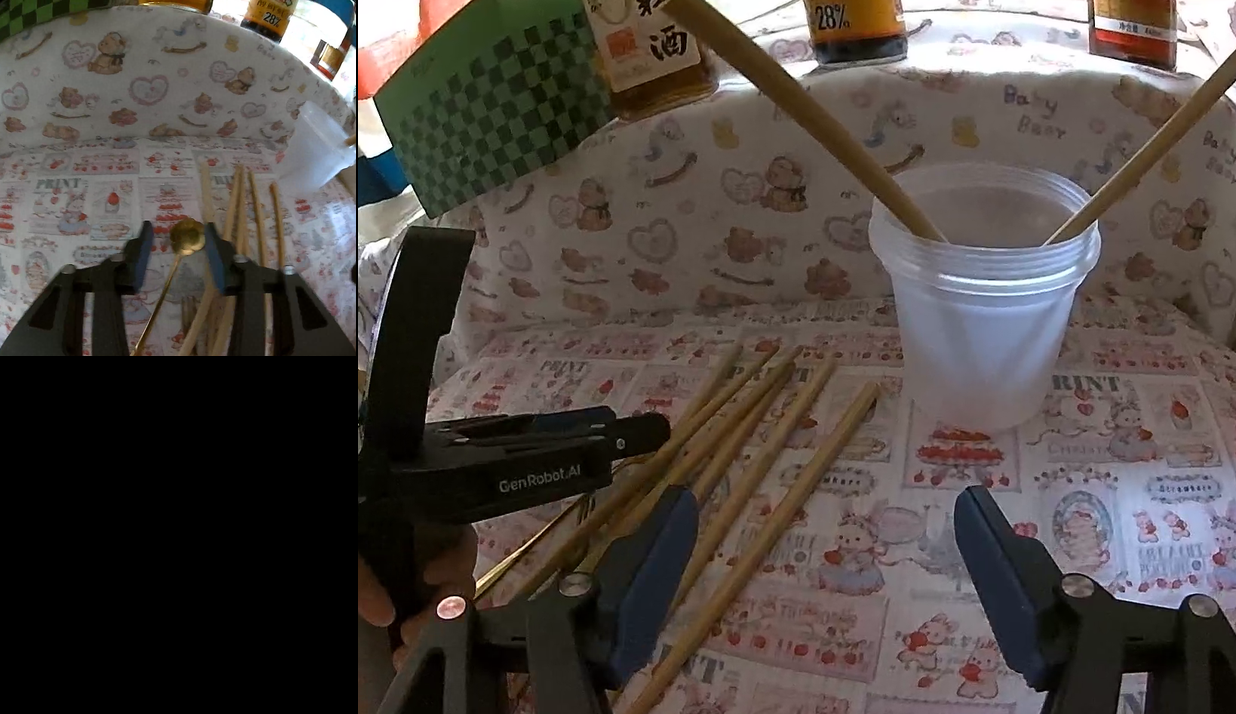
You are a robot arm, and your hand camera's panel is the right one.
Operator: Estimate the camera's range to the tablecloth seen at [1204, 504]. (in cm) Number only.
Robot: 14.3
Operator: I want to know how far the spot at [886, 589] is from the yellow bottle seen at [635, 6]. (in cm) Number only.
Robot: 33.0
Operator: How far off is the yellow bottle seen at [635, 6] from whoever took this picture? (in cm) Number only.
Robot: 20.4
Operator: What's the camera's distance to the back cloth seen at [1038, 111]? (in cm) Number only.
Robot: 19.4
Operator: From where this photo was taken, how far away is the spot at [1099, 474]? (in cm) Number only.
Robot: 17.5
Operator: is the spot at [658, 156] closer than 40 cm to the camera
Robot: yes
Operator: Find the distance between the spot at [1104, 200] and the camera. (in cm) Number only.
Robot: 13.4
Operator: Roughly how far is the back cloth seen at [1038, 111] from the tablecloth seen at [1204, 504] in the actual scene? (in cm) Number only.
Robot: 21.4
